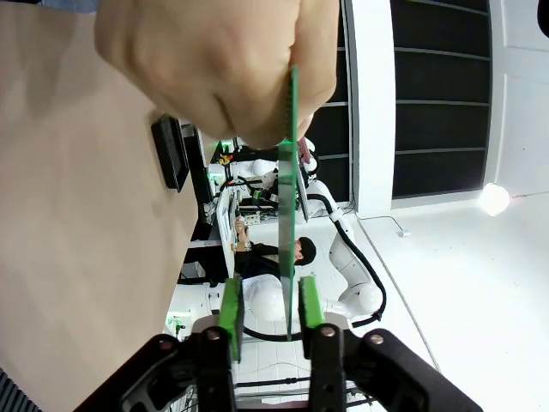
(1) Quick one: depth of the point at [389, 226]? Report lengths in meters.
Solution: about 4.793 meters
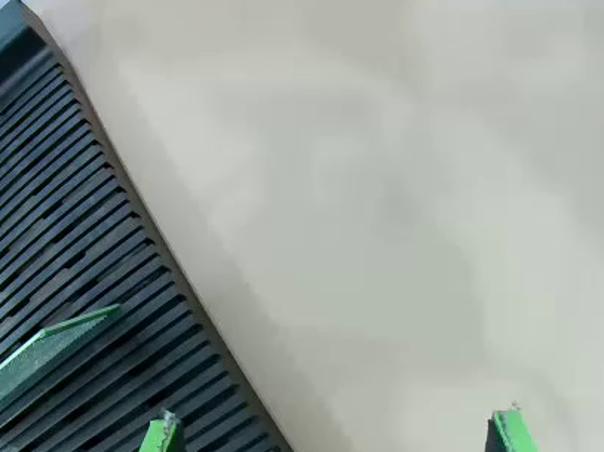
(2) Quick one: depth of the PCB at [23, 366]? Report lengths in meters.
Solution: about 0.238 meters
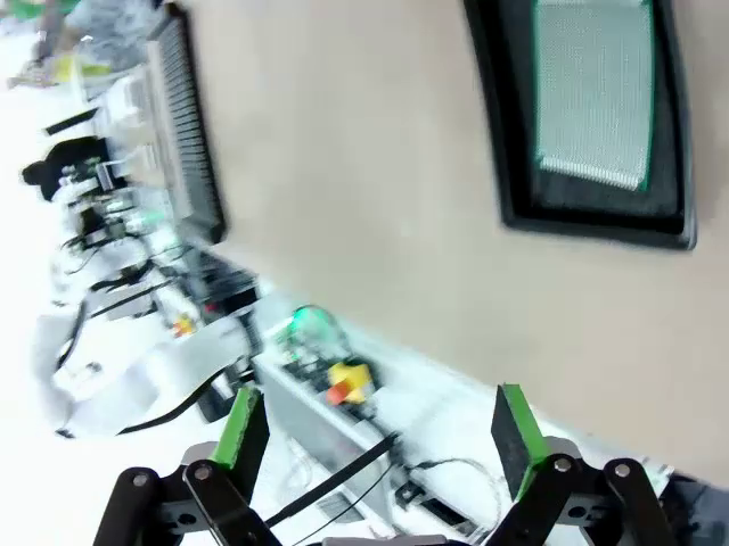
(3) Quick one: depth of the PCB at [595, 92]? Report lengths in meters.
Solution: about 0.198 meters
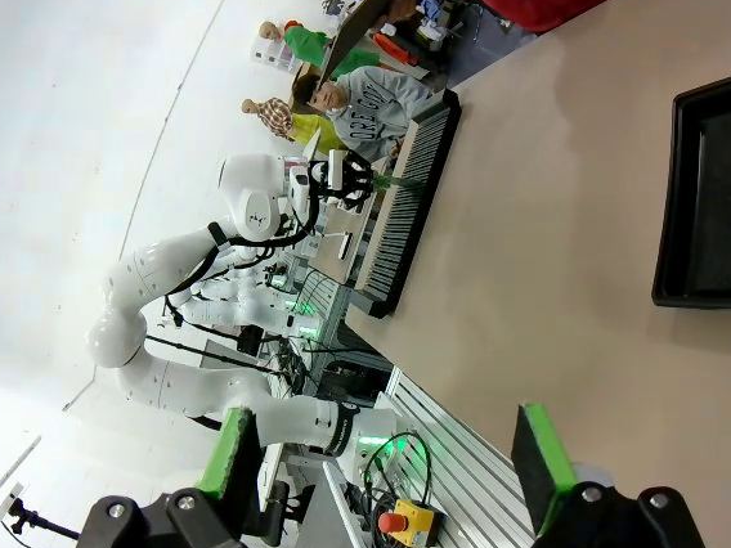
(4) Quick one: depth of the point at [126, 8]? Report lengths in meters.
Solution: about 4.214 meters
